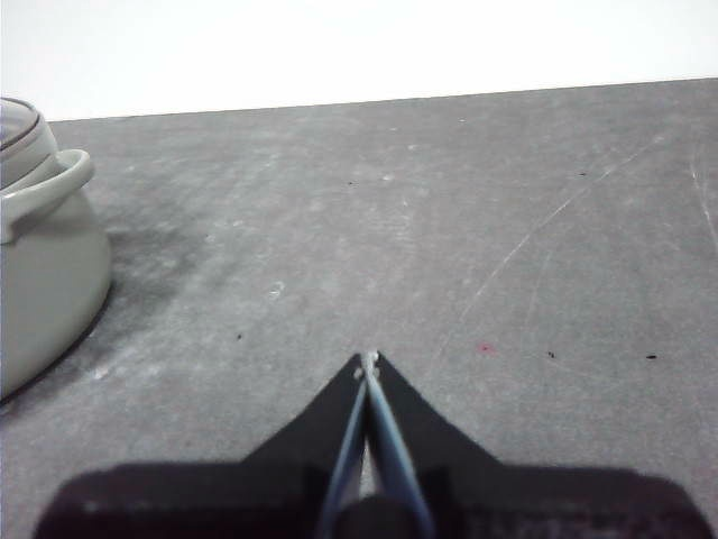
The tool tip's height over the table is 4.6 inches.
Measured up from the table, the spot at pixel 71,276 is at 2.2 inches.
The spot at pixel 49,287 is 2.4 inches above the table.
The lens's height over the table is 8.4 inches.
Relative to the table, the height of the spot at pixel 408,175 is 0.0 inches.
